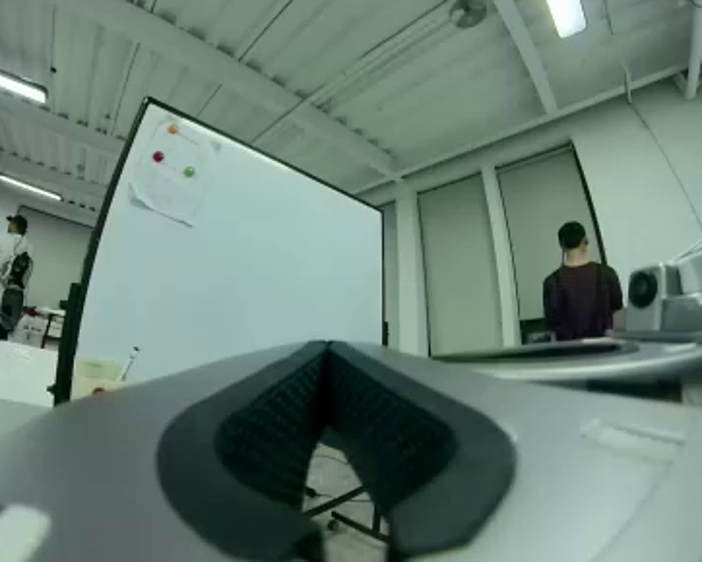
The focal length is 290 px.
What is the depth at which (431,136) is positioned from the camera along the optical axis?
8.033 feet

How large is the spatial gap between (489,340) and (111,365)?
2499mm

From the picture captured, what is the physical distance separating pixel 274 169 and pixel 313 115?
1438mm

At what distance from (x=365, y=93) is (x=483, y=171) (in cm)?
131.0

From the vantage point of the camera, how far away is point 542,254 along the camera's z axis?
2195mm

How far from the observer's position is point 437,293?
2773 millimetres

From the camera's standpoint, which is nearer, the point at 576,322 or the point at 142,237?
the point at 142,237

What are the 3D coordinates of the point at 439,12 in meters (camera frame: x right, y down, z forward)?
(0.484, -1.316, 1.050)

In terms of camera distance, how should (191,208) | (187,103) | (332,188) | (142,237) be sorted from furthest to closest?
(187,103), (332,188), (191,208), (142,237)

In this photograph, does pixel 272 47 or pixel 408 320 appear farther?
pixel 408 320

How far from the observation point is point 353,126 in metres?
2.325

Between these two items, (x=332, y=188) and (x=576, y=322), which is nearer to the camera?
(x=332, y=188)

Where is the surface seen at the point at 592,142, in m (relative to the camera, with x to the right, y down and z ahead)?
(1.978, -0.985, 1.814)

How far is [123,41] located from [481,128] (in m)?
3.006

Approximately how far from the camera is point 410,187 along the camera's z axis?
2985 mm

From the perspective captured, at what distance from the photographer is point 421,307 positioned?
281.5 centimetres

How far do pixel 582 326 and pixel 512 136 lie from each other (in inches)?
67.80

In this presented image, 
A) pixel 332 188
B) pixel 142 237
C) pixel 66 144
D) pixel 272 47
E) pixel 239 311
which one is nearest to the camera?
pixel 142 237

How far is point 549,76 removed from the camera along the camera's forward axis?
1572mm

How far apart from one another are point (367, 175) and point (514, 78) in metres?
1.819

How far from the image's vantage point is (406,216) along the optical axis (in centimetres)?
296.7

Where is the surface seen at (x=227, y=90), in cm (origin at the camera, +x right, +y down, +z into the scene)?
(-97.0, -145.5, 182.9)

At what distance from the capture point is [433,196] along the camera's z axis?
2875mm
